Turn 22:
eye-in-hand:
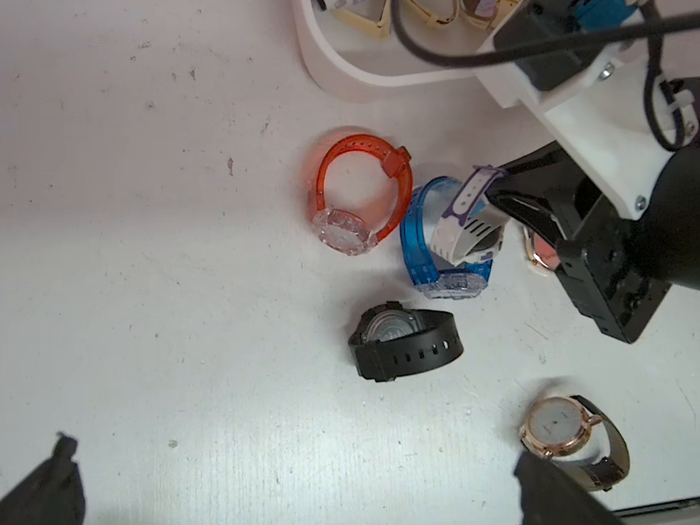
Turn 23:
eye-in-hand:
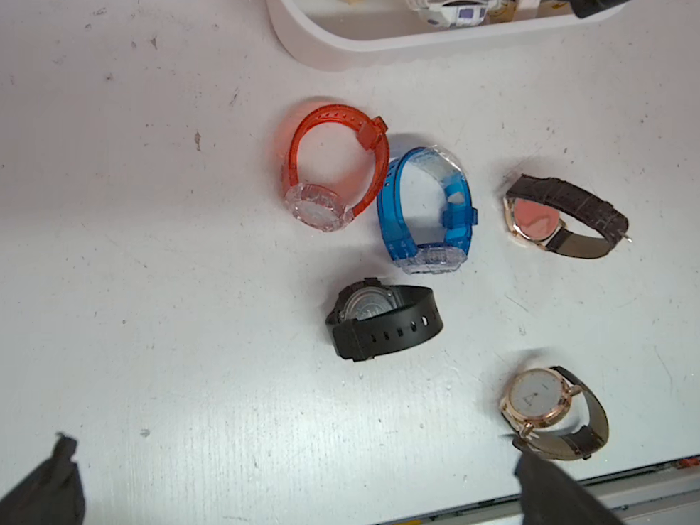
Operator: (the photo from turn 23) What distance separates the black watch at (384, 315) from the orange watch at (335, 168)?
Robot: 10.1 cm
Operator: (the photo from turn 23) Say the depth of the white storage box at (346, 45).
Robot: 25.1 cm
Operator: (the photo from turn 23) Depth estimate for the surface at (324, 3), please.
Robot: 30.7 cm
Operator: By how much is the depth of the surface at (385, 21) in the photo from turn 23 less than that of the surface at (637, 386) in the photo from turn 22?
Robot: 6.6 cm
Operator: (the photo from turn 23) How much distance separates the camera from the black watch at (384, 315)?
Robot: 26.2 cm
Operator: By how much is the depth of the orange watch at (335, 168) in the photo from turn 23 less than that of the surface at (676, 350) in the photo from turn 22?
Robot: 8.8 cm
